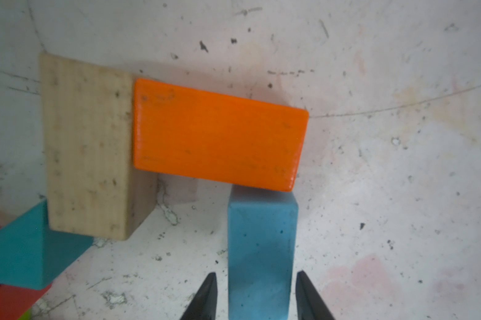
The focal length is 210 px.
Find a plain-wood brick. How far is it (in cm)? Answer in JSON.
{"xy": [88, 148], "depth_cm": 7.2}
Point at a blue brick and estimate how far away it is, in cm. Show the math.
Pixel: (260, 243)
Edges: (228, 253), (293, 258)
Span in pixels = sqrt((293 - 228)**2 + (258 - 253)**2) = 65 px
Actual span ~ 2.8 cm
Depth = focal length * actual span / span in pixels = 210 * 2.8 / 65 = 9.0 cm
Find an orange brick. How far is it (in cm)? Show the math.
Pixel: (218, 134)
Edges: (133, 122), (300, 154)
Span in pixels = sqrt((300 - 133)**2 + (154 - 122)**2) = 170 px
Actual span ~ 5.9 cm
Depth = focal length * actual span / span in pixels = 210 * 5.9 / 170 = 7.3 cm
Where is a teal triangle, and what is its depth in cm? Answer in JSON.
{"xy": [20, 252], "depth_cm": 8.1}
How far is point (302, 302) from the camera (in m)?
0.08
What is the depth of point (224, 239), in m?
0.12
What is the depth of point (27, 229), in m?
0.08
